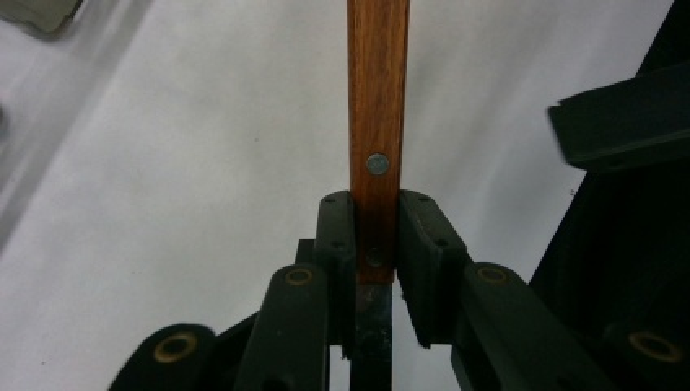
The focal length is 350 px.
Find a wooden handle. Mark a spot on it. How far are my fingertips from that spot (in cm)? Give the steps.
Where the fingertips would meet: pixel (374, 219), depth ~ 11.4 cm
Wooden handle: pixel (376, 17), depth ~ 7.5 cm
Ahead = object depth - fingertip depth = 7.5 - 11.4 = -3.9 cm
Right of the fingertips ~ -0.3 cm
Down from the fingertips ~ -4.6 cm
Straight-line distance = sqrt(ahead**2 + right**2 + down**2) = sqrt((-3.9)**2 + (-0.3)**2 + (-4.6)**2) = 6.0 cm
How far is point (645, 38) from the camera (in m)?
0.172
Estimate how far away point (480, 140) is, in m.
0.165
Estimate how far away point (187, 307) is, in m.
0.154
